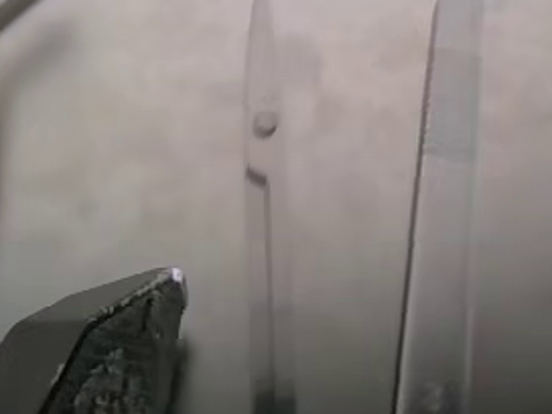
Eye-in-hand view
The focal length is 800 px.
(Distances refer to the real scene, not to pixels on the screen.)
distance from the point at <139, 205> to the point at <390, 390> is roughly 4.5 centimeters
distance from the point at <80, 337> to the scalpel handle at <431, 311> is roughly 5.4 centimeters
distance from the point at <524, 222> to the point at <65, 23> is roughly 7.9 centimeters
